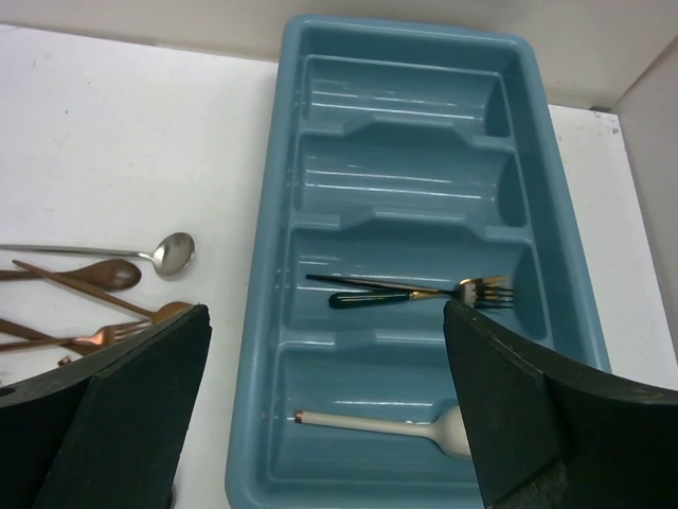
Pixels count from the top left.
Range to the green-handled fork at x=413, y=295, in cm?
about 43.4 cm
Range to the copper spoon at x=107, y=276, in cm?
about 42.3 cm
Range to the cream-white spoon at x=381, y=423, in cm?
about 38.0 cm
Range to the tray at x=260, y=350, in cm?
about 32.3 cm
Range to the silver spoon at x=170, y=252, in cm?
about 43.2 cm
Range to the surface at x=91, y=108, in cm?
about 51.7 cm
